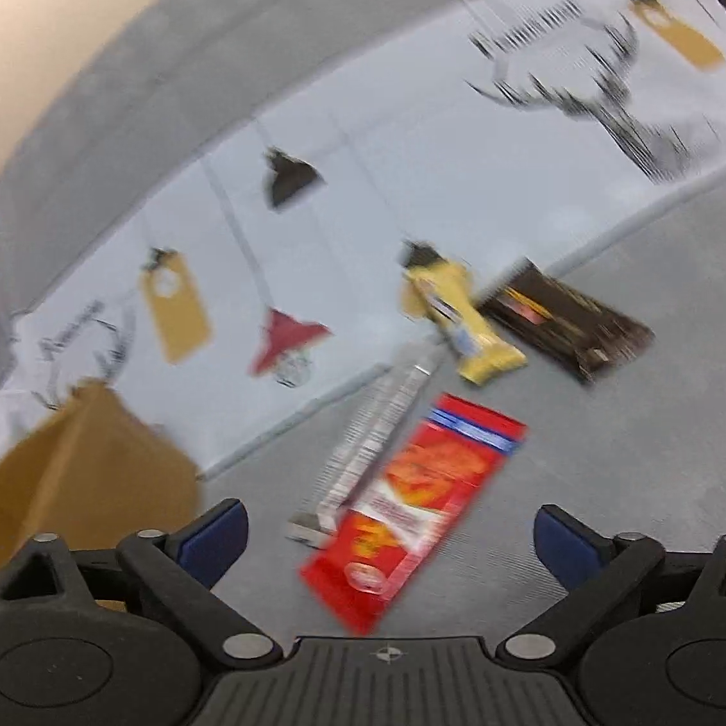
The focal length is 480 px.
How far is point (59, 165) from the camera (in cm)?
45.8
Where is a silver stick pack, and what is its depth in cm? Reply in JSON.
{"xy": [372, 439], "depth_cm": 30.2}
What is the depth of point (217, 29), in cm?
40.0
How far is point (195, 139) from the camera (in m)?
0.431
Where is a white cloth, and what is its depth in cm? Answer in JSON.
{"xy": [459, 157], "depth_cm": 38.3}
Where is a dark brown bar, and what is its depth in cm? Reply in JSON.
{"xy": [571, 324], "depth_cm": 26.6}
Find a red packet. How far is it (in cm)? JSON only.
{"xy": [414, 510], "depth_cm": 24.7}
